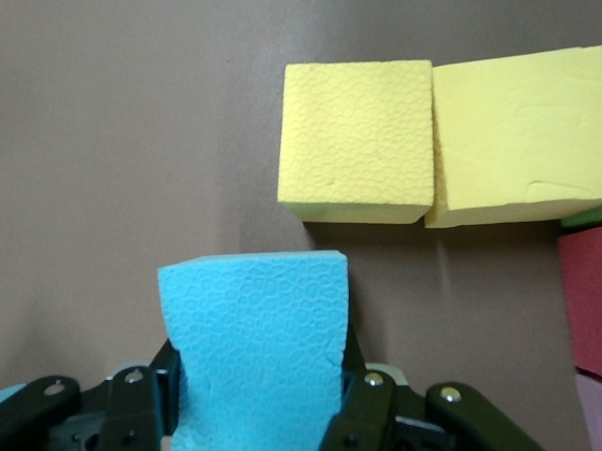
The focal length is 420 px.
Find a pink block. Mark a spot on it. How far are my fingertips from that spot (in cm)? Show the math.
Where the fingertips would meet: pixel (265, 355), depth ≈ 16.4 cm
Pink block: pixel (596, 256), depth ≈ 16.7 cm
Forward = object depth − fingertip depth = 16.7 − 16.4 = 0.3 cm
Right of the fingertips ≈ 13.3 cm
Down from the fingertips ≈ -3.8 cm
Total distance = √(forward² + right² + down²) = √(0.3² + 13.3² + (-3.8)²) = 13.8 cm
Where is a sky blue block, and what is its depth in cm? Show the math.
Pixel: (256, 322)
Edges: (180, 357), (344, 349)
Size in the image = √((344 − 180)² + (357 − 349)²) = 164 px
Real size ≈ 5.0 cm
Distance = focal length × real size / size in the image = 420 × 5.0 / 164 = 12.8 cm
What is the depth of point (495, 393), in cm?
19.2
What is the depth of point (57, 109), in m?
0.27
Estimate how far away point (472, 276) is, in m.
0.20
